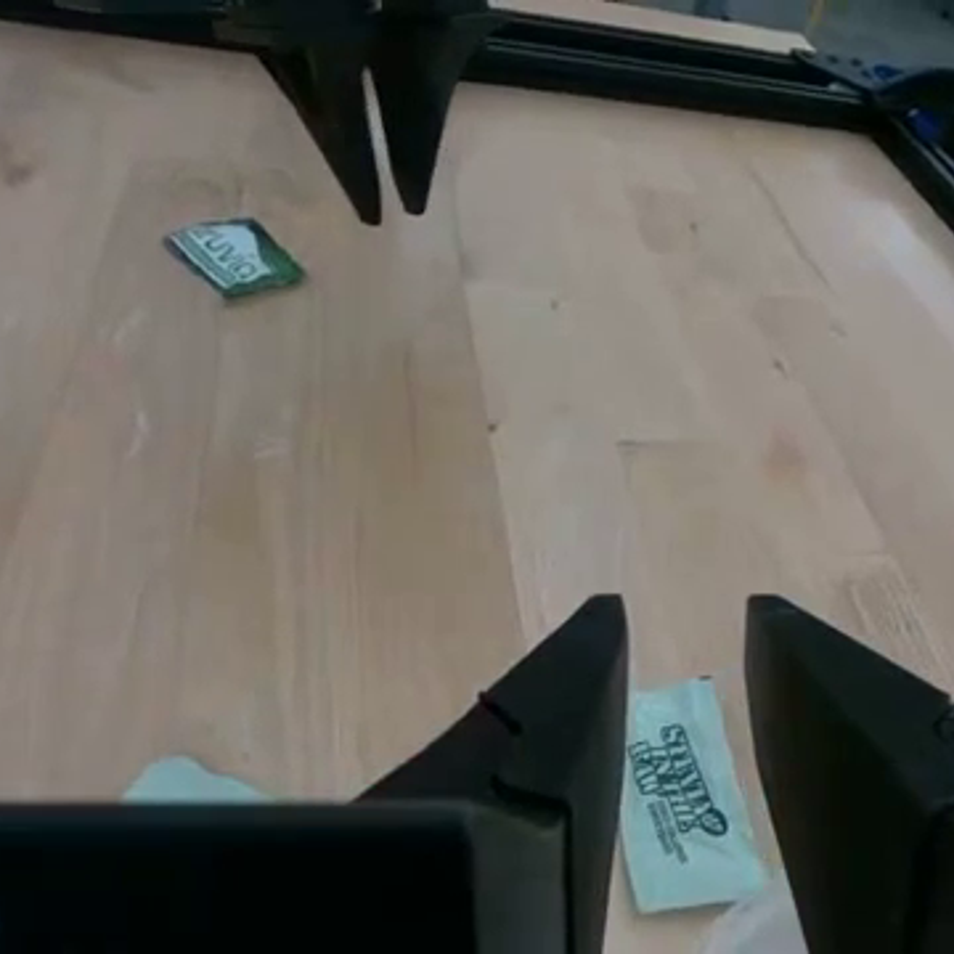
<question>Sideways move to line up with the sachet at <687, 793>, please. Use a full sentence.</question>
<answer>Measured left/right from the fingertips, the sachet at <687, 793> sits 0.5 inches to the right.</answer>
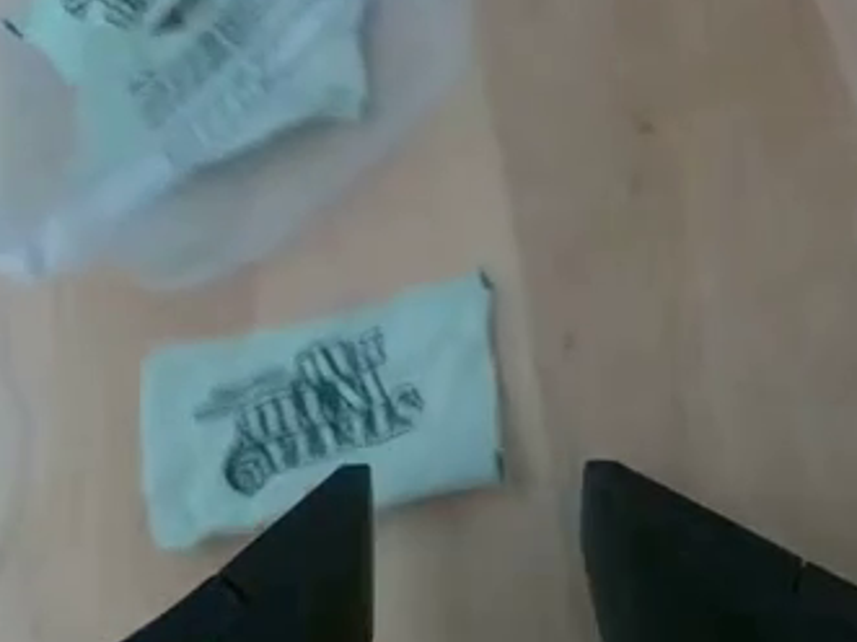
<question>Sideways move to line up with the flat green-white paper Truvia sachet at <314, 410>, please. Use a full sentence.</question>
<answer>Measured left/right from the fingertips, the flat green-white paper Truvia sachet at <314, 410> sits 0.9 inches to the left.</answer>
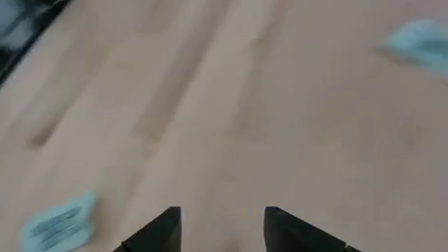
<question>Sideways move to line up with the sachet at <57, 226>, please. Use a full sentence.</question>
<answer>Measured left/right from the fingertips, the sachet at <57, 226> sits 4.0 inches to the left.</answer>
